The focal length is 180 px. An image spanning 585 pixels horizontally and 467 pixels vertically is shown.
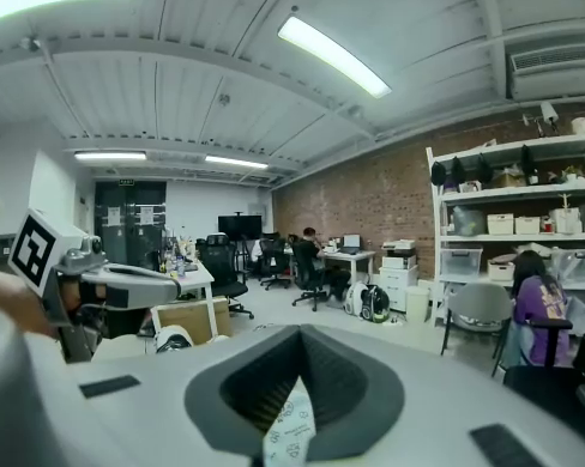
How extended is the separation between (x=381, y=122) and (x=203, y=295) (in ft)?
13.376

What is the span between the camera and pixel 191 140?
2939 millimetres

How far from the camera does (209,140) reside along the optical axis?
3057 mm

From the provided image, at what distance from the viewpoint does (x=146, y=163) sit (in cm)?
324.1

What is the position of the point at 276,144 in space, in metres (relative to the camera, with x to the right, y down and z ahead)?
(-0.339, -1.826, 3.468)

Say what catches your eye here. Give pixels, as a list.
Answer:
- pouch (290, 424)

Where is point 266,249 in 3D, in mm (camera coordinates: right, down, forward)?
(-543, 341, 3773)

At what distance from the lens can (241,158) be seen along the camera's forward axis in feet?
11.692

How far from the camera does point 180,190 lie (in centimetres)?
439.5

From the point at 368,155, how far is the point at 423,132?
105.8 cm

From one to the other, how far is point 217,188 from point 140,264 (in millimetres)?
2891

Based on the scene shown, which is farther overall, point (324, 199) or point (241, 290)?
point (324, 199)

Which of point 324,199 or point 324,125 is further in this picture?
point 324,199

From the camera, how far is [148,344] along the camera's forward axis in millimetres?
1530

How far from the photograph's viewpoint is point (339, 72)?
64.57 inches

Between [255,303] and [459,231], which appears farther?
[255,303]

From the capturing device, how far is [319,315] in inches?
93.75

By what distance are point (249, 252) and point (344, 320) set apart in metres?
3.406
